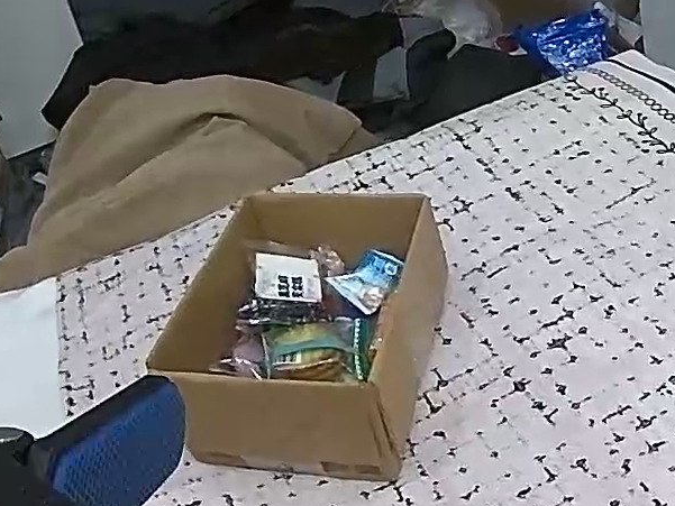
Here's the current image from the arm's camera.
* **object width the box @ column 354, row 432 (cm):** 18.6
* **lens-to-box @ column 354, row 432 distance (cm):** 48.4
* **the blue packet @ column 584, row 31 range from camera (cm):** 149.4
